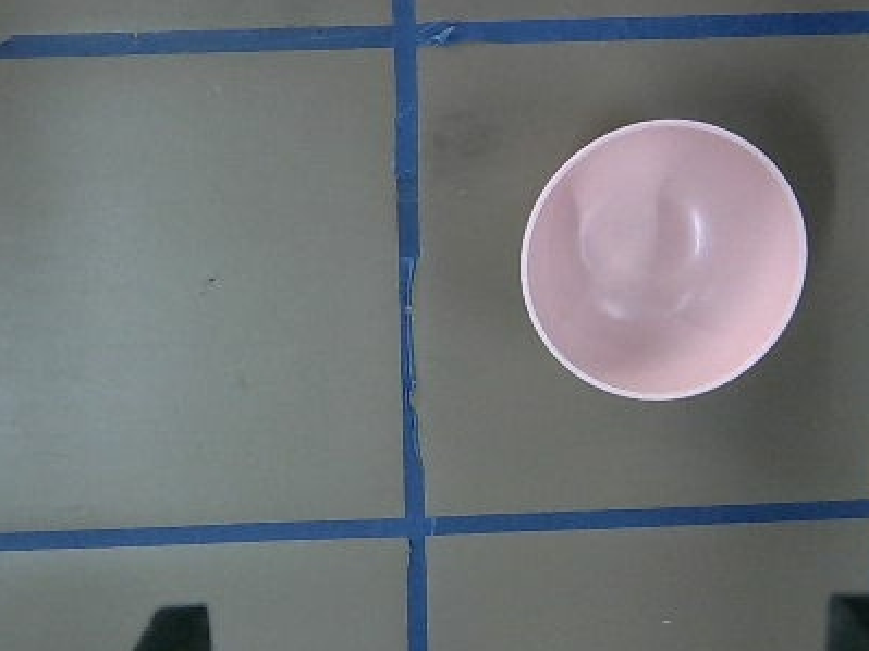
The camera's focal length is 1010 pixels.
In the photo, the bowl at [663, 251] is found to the right of the gripper.
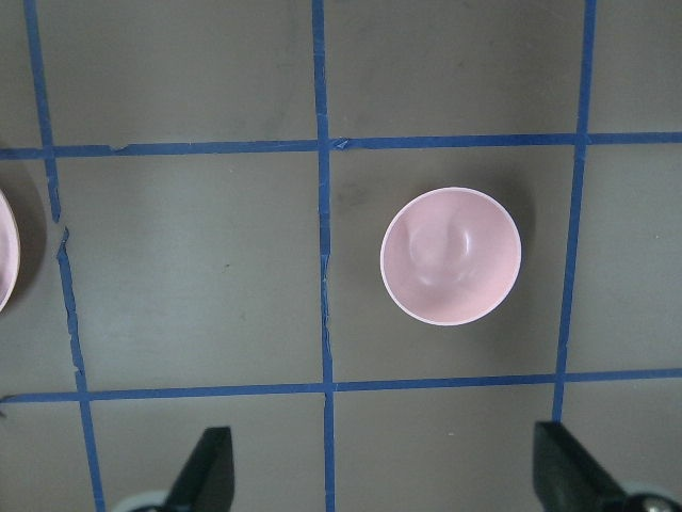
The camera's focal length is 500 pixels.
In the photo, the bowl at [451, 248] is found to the right of the gripper.
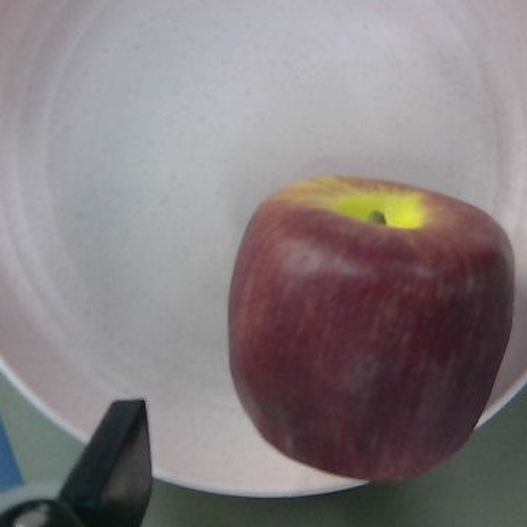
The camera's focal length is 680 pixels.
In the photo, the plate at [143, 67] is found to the left of the gripper.
